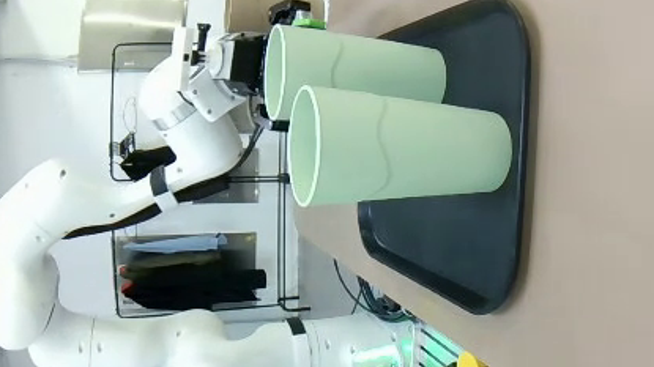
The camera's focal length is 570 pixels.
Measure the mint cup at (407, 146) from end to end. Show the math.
Actual size: about 17.3 cm
Endpoints: (289, 146), (511, 146)
Size in pixels = 511 - 289 = 222 px
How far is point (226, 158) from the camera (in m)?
0.770
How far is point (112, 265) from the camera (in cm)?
379.8
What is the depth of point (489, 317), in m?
0.480
